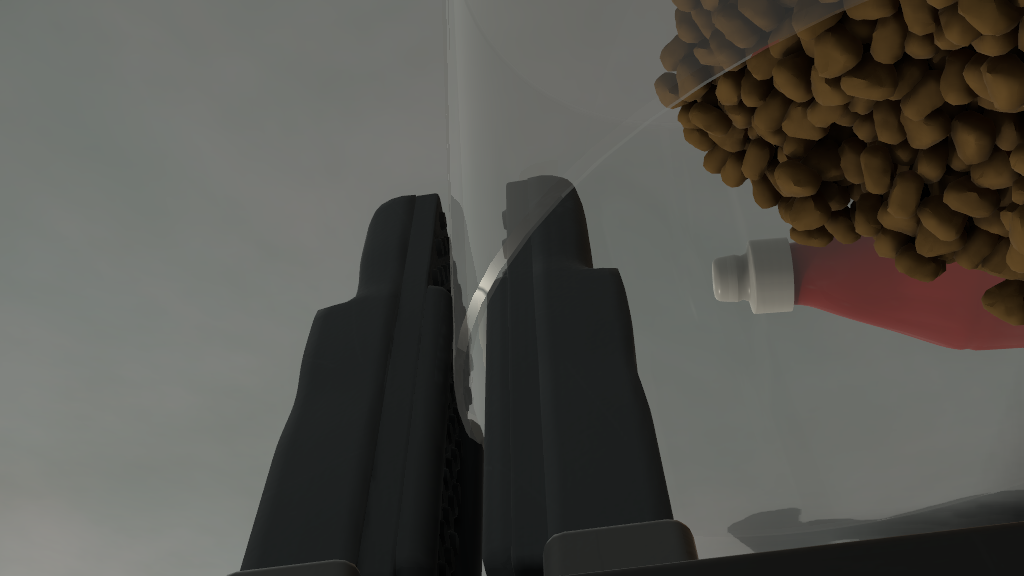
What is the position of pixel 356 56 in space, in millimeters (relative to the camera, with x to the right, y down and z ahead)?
(-69, -103, 433)

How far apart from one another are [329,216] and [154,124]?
96 mm

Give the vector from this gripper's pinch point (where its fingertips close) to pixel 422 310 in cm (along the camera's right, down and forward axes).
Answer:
(-0.7, 0.6, -3.5)

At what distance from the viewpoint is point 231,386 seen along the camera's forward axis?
627 mm

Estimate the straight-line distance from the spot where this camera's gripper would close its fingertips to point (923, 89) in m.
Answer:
0.077

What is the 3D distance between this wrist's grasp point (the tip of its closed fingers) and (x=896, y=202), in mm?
75

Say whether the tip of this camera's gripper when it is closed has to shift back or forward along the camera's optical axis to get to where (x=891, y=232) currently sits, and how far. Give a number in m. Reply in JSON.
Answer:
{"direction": "forward", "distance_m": 0.030}

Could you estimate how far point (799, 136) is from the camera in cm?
18.5

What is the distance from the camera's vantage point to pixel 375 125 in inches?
18.19

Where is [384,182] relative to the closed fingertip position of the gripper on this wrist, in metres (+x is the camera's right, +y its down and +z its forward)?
(-0.060, -0.049, 0.335)

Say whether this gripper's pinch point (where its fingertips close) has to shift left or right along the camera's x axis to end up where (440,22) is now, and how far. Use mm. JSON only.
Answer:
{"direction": "left", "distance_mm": 27}

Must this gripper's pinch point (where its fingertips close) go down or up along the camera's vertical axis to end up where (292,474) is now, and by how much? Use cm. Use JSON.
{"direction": "down", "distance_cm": 2.2}

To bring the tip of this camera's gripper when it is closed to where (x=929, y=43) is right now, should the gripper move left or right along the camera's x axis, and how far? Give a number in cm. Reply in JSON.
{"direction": "right", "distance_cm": 6.9}

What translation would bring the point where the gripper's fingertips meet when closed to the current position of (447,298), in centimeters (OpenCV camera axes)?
(-0.4, 0.5, -3.1)

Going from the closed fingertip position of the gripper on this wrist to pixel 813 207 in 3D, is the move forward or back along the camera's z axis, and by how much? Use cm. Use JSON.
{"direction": "forward", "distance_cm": 3.6}

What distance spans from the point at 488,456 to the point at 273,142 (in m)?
0.403

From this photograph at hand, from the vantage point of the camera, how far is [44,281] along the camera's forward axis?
55.8cm

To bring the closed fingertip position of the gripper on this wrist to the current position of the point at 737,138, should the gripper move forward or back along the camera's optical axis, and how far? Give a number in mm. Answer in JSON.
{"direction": "forward", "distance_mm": 52}

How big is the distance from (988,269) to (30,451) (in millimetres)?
689

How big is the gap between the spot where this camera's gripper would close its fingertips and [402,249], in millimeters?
25
